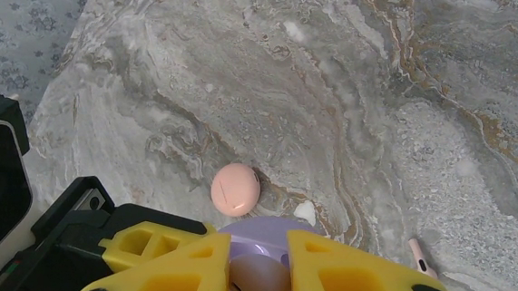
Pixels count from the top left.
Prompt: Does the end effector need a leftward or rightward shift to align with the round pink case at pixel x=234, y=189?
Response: Going by the photo, left.

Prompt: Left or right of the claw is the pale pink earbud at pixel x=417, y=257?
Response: That's right.

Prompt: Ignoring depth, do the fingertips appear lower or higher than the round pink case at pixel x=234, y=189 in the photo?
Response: The fingertips are lower in the photo.

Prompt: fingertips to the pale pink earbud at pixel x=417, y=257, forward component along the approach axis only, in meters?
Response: Still 0.107 m.

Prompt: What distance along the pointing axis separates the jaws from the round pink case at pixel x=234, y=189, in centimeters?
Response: 19.5 cm along the approach axis.

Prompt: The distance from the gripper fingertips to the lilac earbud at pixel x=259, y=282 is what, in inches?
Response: It measures 0.3 in.

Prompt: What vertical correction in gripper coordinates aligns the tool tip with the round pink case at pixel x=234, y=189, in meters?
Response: The gripper should go 0.128 m down.

